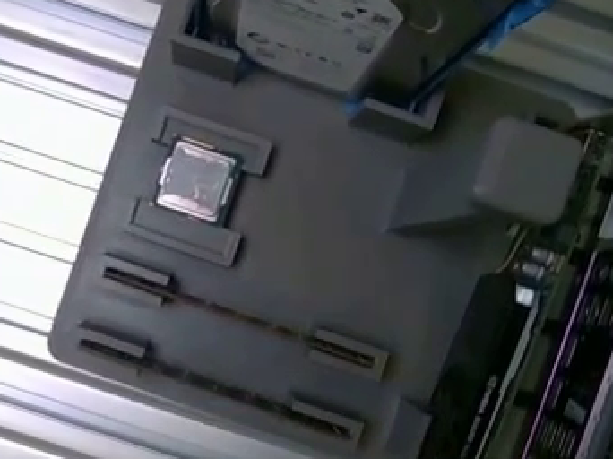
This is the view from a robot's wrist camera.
Prompt: will need to grip the small square silver CPU chip at (196,181), how wide is it
Report lengths in millimeters. Reply in plain English.
Response: That'd be about 35 mm.

Prompt: Estimate how far from the lens the small square silver CPU chip at (196,181) is. Report lengths in millimeters. Reply in plain English.
Response: Roughly 342 mm from the viewpoint.

